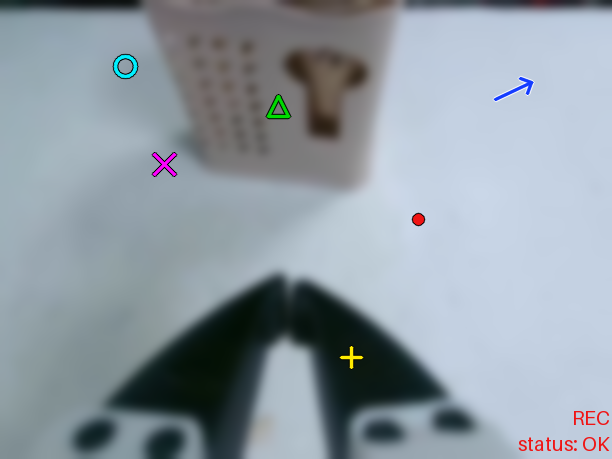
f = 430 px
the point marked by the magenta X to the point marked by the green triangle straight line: 13.8 centimetres
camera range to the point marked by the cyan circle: 42.2 centimetres
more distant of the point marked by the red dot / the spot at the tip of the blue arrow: The spot at the tip of the blue arrow
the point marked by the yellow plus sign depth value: 9.9 centimetres
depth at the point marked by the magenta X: 36.3 centimetres
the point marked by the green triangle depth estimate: 27.5 centimetres
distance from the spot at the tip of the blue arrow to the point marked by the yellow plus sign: 38.7 centimetres
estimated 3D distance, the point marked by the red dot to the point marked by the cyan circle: 31.8 centimetres
